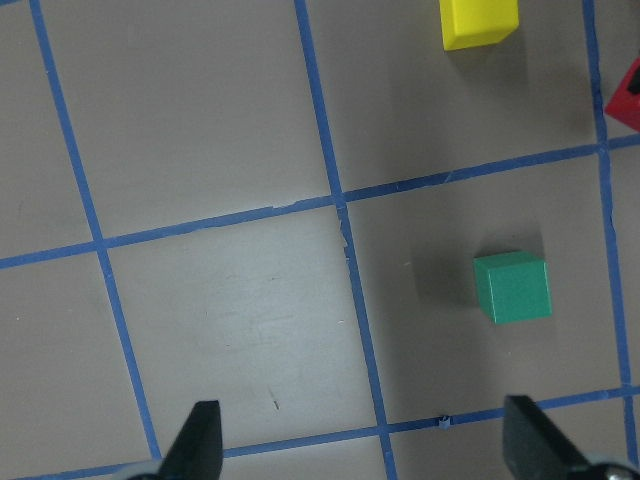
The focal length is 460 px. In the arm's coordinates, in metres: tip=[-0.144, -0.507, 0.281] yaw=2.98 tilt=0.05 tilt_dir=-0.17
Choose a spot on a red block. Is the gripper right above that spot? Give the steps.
Red block: pixel (623, 107)
Where the gripper would land: (353, 267)
Error right in the image ≈ 0.208 m
Error up in the image ≈ 0.134 m
Image right, in the arm's axes = (cos(yaw), sin(yaw)) = (cos(2.98), sin(2.98)) = (-0.987, 0.161)
Image up, in the arm's axes = (-sin(yaw), cos(yaw)) = (-0.161, -0.987)
Move = error right · image right + error up · image up = 0.208 · (-0.987, 0.161) + 0.134 · (-0.161, -0.987) = (-0.227, -0.099) m
Goal = tip + move = (-0.144, -0.507) + (-0.227, -0.099) = (-0.371, -0.606) m
Distance to move = √((-0.227)² + (-0.099)²) = 0.248 m
Lined up (within 0.02 m)? 0.248 ≥ 0.02, so no
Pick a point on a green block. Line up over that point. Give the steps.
Green block: pixel (512, 282)
Where the gripper would land: (353, 267)
Error right in the image ≈ 0.133 m
Error up in the image ≈ -0.006 m
Image right, in the arm's axes = (cos(yaw), sin(yaw)) = (cos(2.98), sin(2.98)) = (-0.987, 0.161)
Image up, in the arm's axes = (-sin(yaw), cos(yaw)) = (-0.161, -0.987)
Move = error right · image right + error up · image up = 0.133 · (-0.987, 0.161) + (-0.006) · (-0.161, -0.987) = (-0.130, 0.027) m
Goal = tip + move = (-0.144, -0.507) + (-0.130, 0.027) = (-0.274, -0.480) m
Distance to move = √((-0.130)² + 0.027²) = 0.133 m
Lined up before moving (within 0.02 m)? 0.133 ≥ 0.02, so no
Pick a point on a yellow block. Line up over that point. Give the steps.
Yellow block: pixel (472, 22)
Where the gripper would land: (353, 267)
Error right in the image ≈ 0.093 m
Error up in the image ≈ 0.202 m
Image right, in the arm's axes = (cos(yaw), sin(yaw)) = (cos(2.98), sin(2.98)) = (-0.987, 0.161)
Image up, in the arm's axes = (-sin(yaw), cos(yaw)) = (-0.161, -0.987)
Move = error right · image right + error up · image up = 0.093 · (-0.987, 0.161) + 0.202 · (-0.161, -0.987) = (-0.124, -0.184) m
Goal = tip + move = (-0.144, -0.507) + (-0.124, -0.184) = (-0.268, -0.691) m
Distance to move = √((-0.124)² + (-0.184)²) = 0.222 m
Lined up before moving (within 0.02 m)? 0.222 ≥ 0.02, so no
